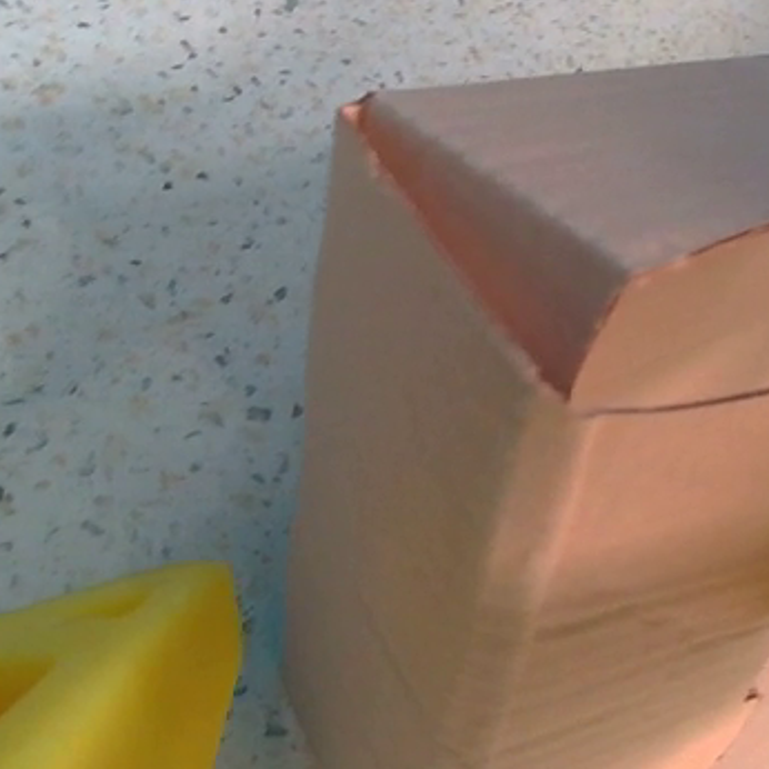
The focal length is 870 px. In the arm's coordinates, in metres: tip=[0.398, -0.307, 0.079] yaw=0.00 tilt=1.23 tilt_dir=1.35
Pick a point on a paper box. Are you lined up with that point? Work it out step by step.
Paper box: pixel (650, 336)
Spot straight below the gripper: (511, 610)
Error right in the picture ≈ -0.013 m (measured parallel to the ground, though from here the point appears right of the landing spot)
Error up in the picture ≈ 0.006 m
Picture right, in the arm's axes = (cos(yaw), sin(yaw)) = (cos(0.00), sin(0.00)) = (1.000, 0.000)
Picture up, in the arm's axes = (-sin(yaw), cos(yaw)) = (0.000, 1.000)
Move = error right * picture right + error up * picture up = -0.013 * (1.000, 0.000) + 0.006 * (0.000, 1.000) = (-0.013, 0.006) m
New position = tip + move = (0.398, -0.307) + (-0.013, 0.006) = (0.385, -0.301) m
Distance to move = sqrt((-0.013)^2 + 0.006^2) = 0.014 m
Lined up (within 0.02 m)? 0.014 < 0.02, so yes
